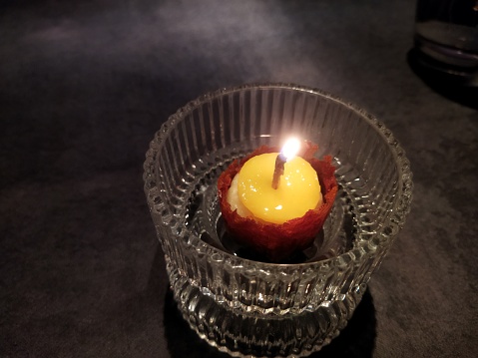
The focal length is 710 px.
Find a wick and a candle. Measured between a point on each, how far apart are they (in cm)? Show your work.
Wick: pixel (278, 170), depth ≈ 22.3 cm
Candle: pixel (277, 198), depth ≈ 22.5 cm
Offset across the image ≈ 0.9 cm
Depth offset = 22.5 - 22.3 = 0.2 cm
Straight-line distance = √(offset across the image² + depth offset²) = √(0.9² + 0.2²) = 0.9 cm
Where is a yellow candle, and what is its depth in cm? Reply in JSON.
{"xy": [280, 197], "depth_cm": 22.6}
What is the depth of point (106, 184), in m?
0.284
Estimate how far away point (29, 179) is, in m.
0.286
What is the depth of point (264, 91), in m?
0.272
